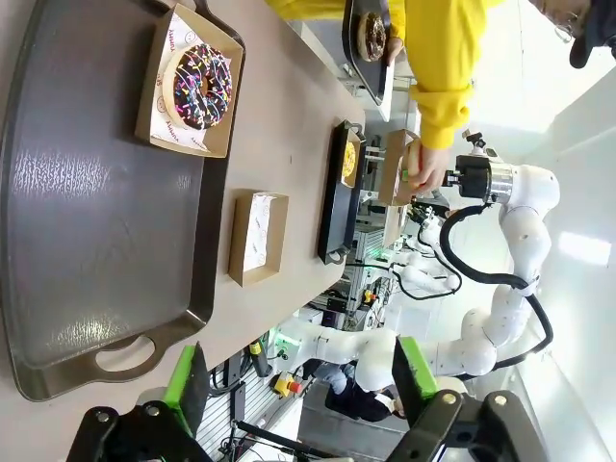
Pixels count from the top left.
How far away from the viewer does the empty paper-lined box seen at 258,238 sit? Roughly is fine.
595 millimeters
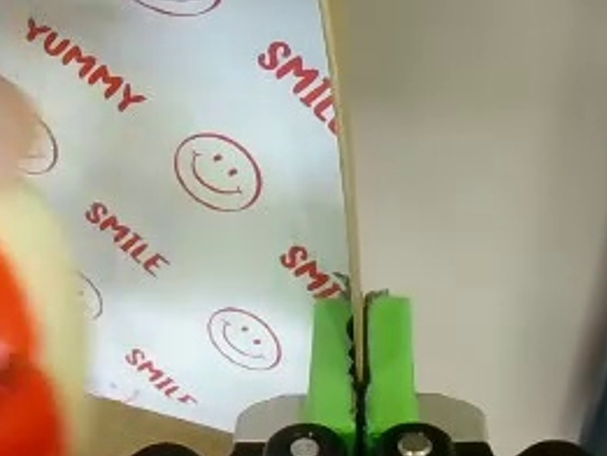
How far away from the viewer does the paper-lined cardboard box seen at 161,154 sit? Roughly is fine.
145 millimeters
